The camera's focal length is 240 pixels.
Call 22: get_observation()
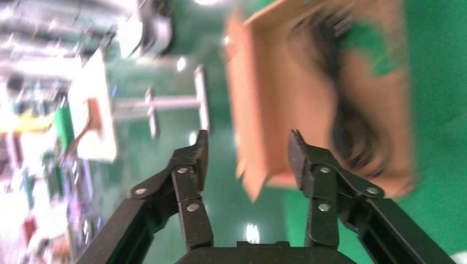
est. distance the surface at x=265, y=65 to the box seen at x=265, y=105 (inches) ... 2.5
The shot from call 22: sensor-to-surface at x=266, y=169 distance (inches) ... 14.7
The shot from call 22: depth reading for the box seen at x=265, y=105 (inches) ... 14.5
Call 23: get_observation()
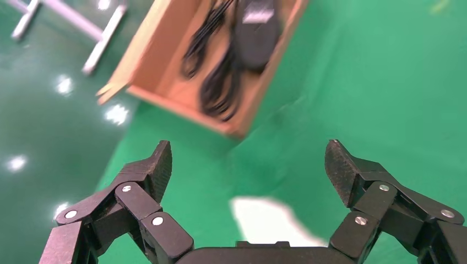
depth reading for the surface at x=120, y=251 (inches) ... 13.4
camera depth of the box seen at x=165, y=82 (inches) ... 14.7
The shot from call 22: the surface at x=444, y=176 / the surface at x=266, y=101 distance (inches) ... 9.1
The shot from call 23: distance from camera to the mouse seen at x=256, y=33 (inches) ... 12.9
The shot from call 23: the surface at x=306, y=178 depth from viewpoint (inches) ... 11.3
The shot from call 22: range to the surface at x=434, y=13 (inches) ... 9.2
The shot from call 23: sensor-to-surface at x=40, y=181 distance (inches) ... 52.9
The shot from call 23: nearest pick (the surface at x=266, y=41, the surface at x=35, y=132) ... surface at x=266, y=41
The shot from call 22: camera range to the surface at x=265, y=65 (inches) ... 14.7
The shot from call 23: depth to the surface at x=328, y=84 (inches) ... 11.9
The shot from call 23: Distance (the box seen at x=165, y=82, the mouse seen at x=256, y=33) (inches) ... 6.2
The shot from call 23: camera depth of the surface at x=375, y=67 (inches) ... 11.4
